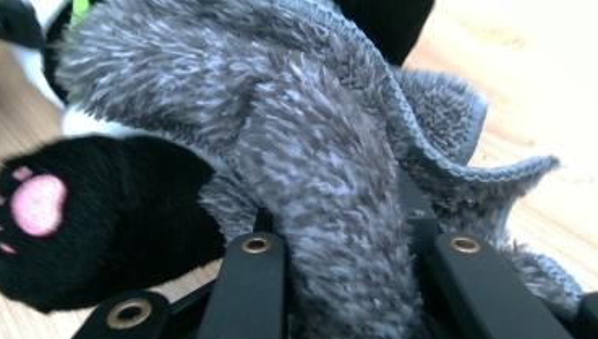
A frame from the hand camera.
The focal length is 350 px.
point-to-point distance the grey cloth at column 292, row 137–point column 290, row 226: 2 centimetres
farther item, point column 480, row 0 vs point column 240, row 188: point column 480, row 0
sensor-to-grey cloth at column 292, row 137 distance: 8 centimetres
